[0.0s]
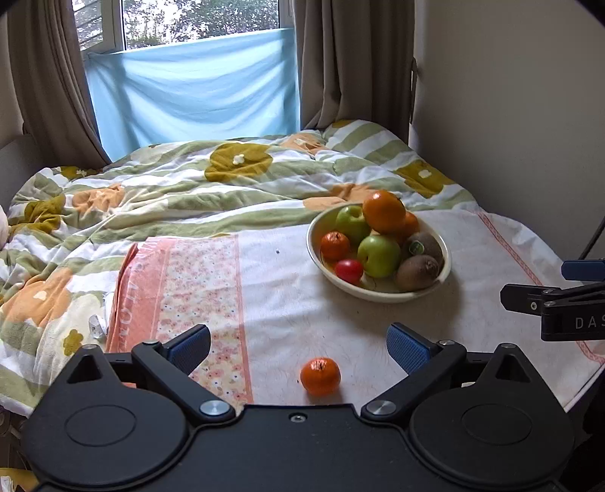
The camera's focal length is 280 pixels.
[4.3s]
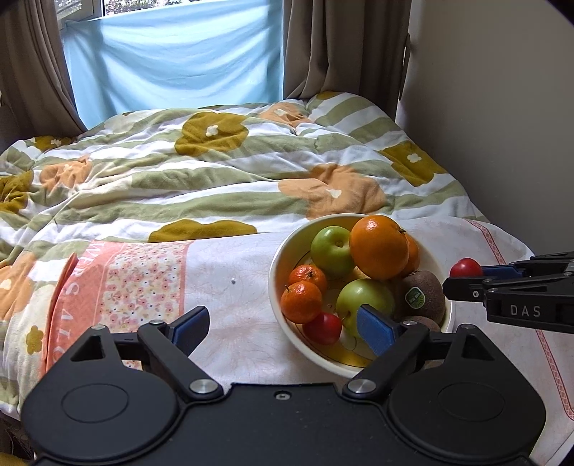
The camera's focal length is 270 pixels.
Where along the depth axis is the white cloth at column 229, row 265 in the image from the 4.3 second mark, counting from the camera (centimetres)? 30.3
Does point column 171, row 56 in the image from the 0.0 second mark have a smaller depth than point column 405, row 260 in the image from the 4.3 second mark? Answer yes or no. no
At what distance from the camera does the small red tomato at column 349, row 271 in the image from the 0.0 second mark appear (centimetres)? 33.2
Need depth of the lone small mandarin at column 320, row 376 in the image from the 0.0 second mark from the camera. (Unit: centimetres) 23.5
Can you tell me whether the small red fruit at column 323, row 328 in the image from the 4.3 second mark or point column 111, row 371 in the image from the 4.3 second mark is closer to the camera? point column 111, row 371 in the image from the 4.3 second mark
